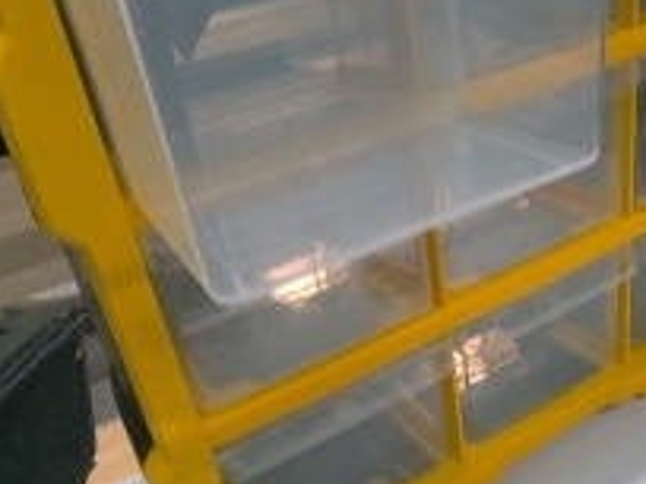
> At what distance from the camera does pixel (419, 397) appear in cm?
32.5
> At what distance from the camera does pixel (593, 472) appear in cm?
35.7
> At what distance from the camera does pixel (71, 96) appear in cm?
20.0
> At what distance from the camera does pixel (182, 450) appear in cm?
25.5
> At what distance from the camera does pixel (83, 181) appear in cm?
20.8
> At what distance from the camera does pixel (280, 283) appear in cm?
16.3
